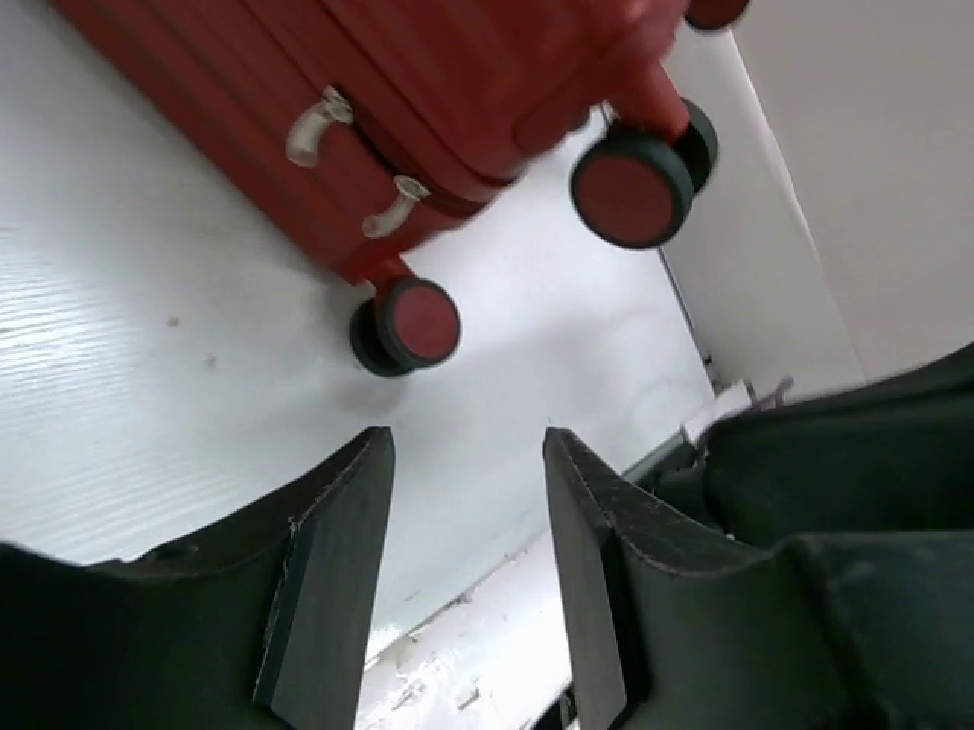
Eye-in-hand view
(1) A tool is carried from the wheel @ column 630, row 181 straight over to the luggage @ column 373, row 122. Does it head left or right in the picture?
Solution: Left.
(2) For a person facing the camera, which one is on their left, the wheel or the luggage?
Solution: The wheel.
